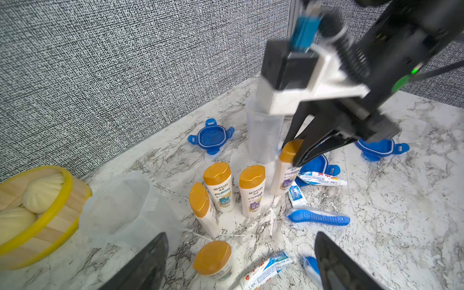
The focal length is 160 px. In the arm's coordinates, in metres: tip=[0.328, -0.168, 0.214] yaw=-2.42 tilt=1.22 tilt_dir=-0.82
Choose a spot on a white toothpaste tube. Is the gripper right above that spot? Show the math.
White toothpaste tube: at (268, 269)
Where the gripper would land: (246, 281)
Error right in the image ≈ 0.033 m
Error up in the image ≈ 0.013 m
Image right, in the arm's axes = (cos(yaw), sin(yaw)) = (cos(-2.42), sin(-2.42)) = (-0.751, -0.661)
Image up, in the arm's axes = (-sin(yaw), cos(yaw)) = (0.661, -0.751)
Move = error right × image right + error up × image up = 0.033 × (-0.751, -0.661) + 0.013 × (0.661, -0.751) = (-0.016, -0.032) m
New position = tip + move = (0.328, -0.168) + (-0.016, -0.032) = (0.312, -0.200) m
Distance to move = √((-0.016)² + (-0.032)²) = 0.036 m
Lined up (within 0.02 m)? 0.036 ≥ 0.02, so no
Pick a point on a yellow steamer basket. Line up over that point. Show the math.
Yellow steamer basket: at (54, 232)
Where the gripper would land: (246, 281)
Error right in the image ≈ -0.324 m
Error up in the image ≈ 0.061 m
Image right, in the arm's axes = (cos(yaw), sin(yaw)) = (cos(-2.42), sin(-2.42)) = (-0.751, -0.661)
Image up, in the arm's axes = (-sin(yaw), cos(yaw)) = (0.661, -0.751)
Move = error right × image right + error up × image up = -0.324 × (-0.751, -0.661) + 0.061 × (0.661, -0.751) = (0.284, 0.168) m
New position = tip + move = (0.328, -0.168) + (0.284, 0.168) = (0.612, 0.000) m
Distance to move = √(0.284² + 0.168²) = 0.330 m
Lined up to begin with (within 0.02 m)? 0.330 ≥ 0.02, so no
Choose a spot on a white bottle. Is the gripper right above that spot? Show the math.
White bottle: at (202, 204)
Where the gripper would land: (246, 281)
Error right in the image ≈ -0.051 m
Error up in the image ≈ 0.062 m
Image right, in the arm's axes = (cos(yaw), sin(yaw)) = (cos(-2.42), sin(-2.42)) = (-0.751, -0.661)
Image up, in the arm's axes = (-sin(yaw), cos(yaw)) = (0.661, -0.751)
Move = error right × image right + error up × image up = -0.051 × (-0.751, -0.661) + 0.062 × (0.661, -0.751) = (0.079, -0.013) m
New position = tip + move = (0.328, -0.168) + (0.079, -0.013) = (0.407, -0.181) m
Distance to move = √(0.079² + (-0.013)²) = 0.080 m
Lined up (within 0.02 m)? 0.080 ≥ 0.02, so no
